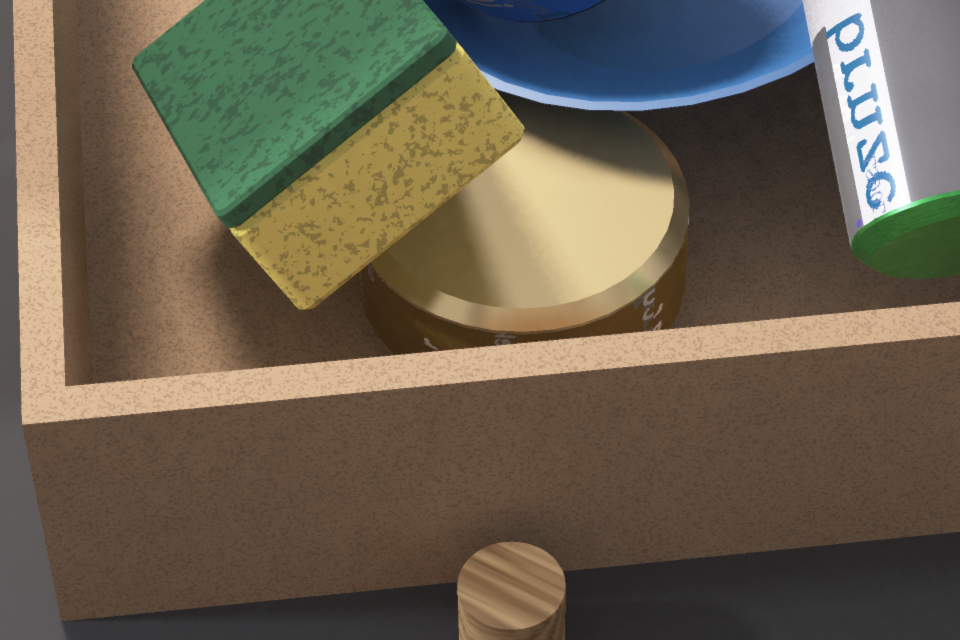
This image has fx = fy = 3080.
Question: Looking at this photo, what's the depth of the cylinder near (511,594)? No need to be exact.
Answer: 709 millimeters, roughly.

Question: Looking at this photo, what's the depth of the can near (542,242)? No need to be exact.
Answer: 764 millimeters, roughly.

Question: Looking at this photo, what's the depth of the sponge near (323,126)? No need to be exact.
Answer: 711 millimeters, roughly.

Question: Looking at this photo, what's the depth of pixel (620,354)? No need to be exact.
Answer: 692 millimeters, roughly.

Question: Looking at this photo, what's the depth of pixel (108,225)? No need to be exact.
Answer: 817 millimeters, roughly.

Question: Looking at this photo, what's the depth of pixel (428,141)? No need to be exact.
Answer: 719 millimeters, roughly.

Question: Straight-line distance, the cylinder near (511,594) to pixel (108,225)? No need to be exact.
Answer: About 175 millimeters apart.

